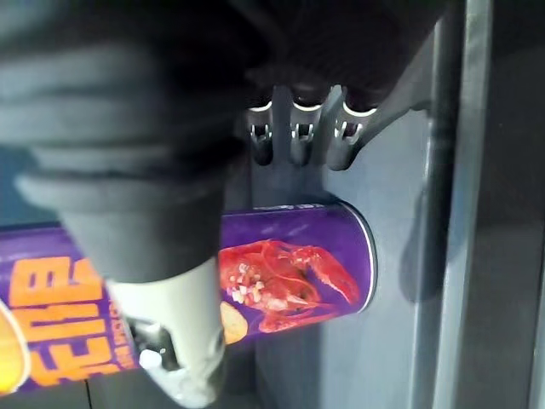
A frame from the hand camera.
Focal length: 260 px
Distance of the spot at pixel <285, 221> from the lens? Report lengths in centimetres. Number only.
12.9
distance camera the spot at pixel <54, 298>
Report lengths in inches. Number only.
3.6
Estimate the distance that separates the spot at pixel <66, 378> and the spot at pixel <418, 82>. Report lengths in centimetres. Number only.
18.6
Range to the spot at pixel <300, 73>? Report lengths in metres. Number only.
0.063
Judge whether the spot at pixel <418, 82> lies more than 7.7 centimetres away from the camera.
yep
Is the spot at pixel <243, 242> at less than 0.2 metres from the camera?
yep
